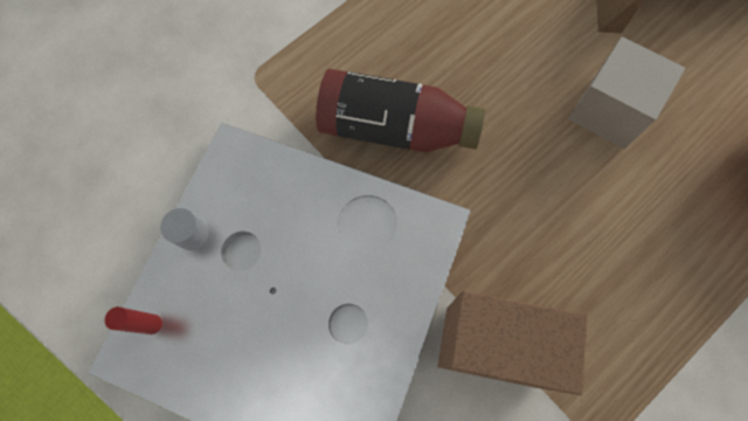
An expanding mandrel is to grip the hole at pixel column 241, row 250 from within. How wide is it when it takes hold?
0.03 metres.
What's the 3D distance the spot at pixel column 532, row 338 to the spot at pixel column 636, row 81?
0.20 metres.
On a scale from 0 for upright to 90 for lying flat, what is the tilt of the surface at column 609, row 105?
0 deg.
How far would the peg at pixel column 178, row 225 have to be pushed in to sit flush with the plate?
0.02 metres.
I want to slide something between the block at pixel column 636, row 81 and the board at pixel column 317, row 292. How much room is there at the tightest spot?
0.11 metres.
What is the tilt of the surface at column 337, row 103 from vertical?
61 deg.
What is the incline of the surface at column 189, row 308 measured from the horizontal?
0 deg.
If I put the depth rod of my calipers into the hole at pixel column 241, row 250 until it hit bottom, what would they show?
0.01 metres.
